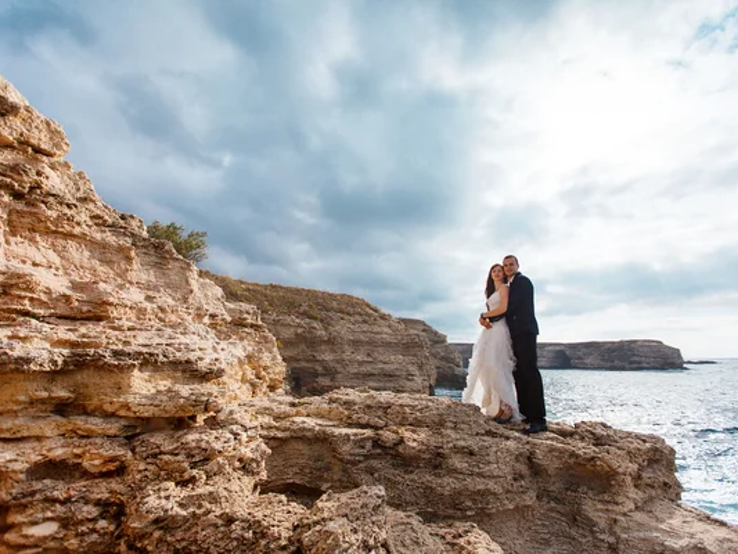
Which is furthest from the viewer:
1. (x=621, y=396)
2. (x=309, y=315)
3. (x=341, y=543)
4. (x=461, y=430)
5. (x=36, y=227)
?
(x=621, y=396)

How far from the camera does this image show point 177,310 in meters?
6.98

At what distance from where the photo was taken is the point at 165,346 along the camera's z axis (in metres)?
5.32

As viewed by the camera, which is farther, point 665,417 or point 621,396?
point 621,396

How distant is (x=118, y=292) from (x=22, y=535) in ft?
9.79

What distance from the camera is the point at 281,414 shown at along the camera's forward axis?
6677 mm

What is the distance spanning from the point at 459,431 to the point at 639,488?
9.88 ft

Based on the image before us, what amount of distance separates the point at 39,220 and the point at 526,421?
313 inches

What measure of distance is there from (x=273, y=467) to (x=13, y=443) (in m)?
3.02

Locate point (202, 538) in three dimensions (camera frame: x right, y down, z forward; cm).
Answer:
(-157, 248, 402)

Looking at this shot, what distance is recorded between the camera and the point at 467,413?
6.77 m

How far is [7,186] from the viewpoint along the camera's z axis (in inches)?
209

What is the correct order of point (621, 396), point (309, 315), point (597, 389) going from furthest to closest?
point (597, 389), point (621, 396), point (309, 315)

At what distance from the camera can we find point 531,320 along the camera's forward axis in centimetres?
730

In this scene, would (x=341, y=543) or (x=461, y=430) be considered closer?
(x=341, y=543)

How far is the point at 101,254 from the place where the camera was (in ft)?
20.5

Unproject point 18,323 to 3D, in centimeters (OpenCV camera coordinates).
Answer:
(-391, 52, 476)

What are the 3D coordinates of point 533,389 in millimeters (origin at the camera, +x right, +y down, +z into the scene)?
(2825, 1936, 7151)

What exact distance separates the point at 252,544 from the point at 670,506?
21.0 ft

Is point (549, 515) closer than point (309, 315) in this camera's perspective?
Yes

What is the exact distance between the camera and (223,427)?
206 inches

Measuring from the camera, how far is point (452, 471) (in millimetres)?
6004

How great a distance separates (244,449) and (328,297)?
34271 millimetres
